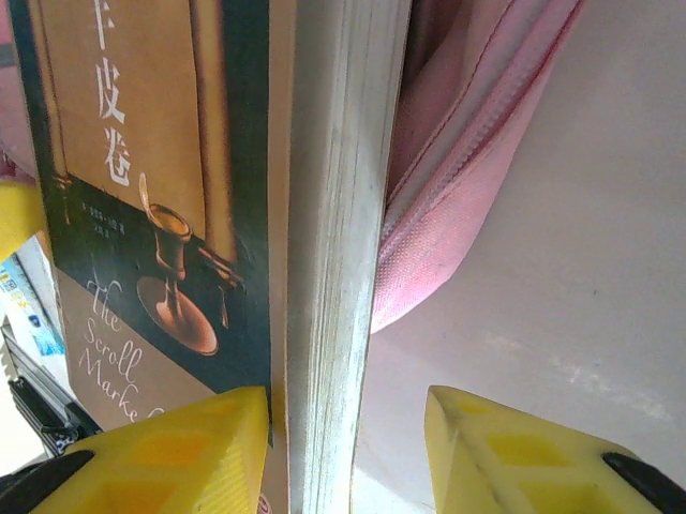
* **the surface at (124, 418) vs the surface at (523, 171) depth delta (inches):** 1.4
* **nearer of the surface at (423, 409) and the surface at (561, 132):** surface at (561, 132)
* **further back: the surface at (120, 123) or the surface at (68, 300):** surface at (68, 300)
* **dist the surface at (124, 418) to the surface at (523, 171) (inches):** 6.5
* **the surface at (497, 276) depth (from camera) (inches):** 5.5
* **3D dist the surface at (68, 300) to the surface at (561, 132) (inches):** 7.4
